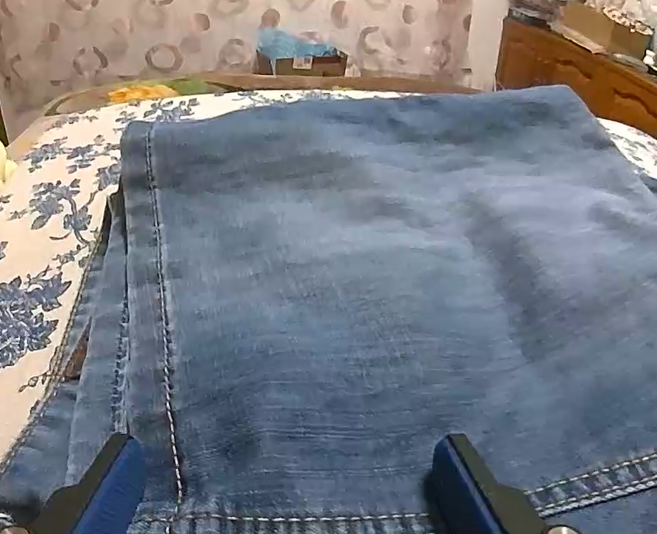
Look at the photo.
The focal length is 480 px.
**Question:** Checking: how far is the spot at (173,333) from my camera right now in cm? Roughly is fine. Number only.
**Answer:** 13

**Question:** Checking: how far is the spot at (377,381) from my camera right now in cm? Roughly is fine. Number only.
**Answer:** 13

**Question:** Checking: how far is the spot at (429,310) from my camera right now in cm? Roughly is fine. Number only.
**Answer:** 15

